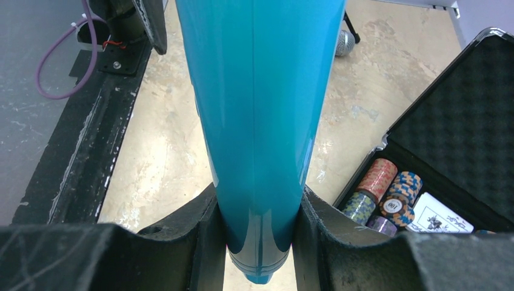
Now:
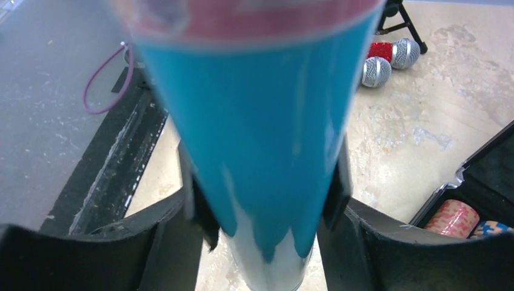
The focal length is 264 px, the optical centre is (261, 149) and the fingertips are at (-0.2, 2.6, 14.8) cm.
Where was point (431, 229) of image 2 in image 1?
[366, 181]
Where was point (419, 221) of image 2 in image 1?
[357, 177]
